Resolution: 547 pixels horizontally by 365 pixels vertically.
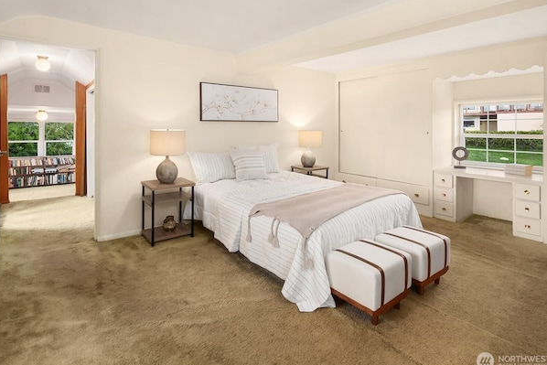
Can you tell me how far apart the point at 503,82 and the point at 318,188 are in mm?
3101

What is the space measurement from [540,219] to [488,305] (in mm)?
1995

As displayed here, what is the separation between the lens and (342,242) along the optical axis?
8.17ft

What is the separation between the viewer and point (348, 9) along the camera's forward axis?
281 centimetres

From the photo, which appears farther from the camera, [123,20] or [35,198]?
[35,198]

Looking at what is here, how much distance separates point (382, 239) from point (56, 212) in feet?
15.8

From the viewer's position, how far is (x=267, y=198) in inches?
123

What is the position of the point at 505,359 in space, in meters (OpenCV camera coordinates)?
(1.29, 0.98, 1.79)

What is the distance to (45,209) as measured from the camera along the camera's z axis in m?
4.98

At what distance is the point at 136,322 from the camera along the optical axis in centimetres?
210

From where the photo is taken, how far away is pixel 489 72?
4.06m

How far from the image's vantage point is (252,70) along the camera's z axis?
434 cm

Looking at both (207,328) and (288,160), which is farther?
(288,160)

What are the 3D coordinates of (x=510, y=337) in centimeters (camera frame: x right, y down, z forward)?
(146, 95, 198)

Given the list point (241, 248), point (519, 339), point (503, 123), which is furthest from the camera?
point (503, 123)

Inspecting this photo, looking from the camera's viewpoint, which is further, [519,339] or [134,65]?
[134,65]

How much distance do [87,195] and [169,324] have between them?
488 centimetres

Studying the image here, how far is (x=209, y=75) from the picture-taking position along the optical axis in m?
4.24

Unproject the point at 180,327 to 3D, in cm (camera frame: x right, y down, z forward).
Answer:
(-61, 94, 206)

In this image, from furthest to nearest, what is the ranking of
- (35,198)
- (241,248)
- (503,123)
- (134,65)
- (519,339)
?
(35,198) → (503,123) → (134,65) → (241,248) → (519,339)

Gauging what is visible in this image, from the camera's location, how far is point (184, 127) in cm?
410

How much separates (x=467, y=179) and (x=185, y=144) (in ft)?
13.1

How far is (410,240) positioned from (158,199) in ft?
8.63
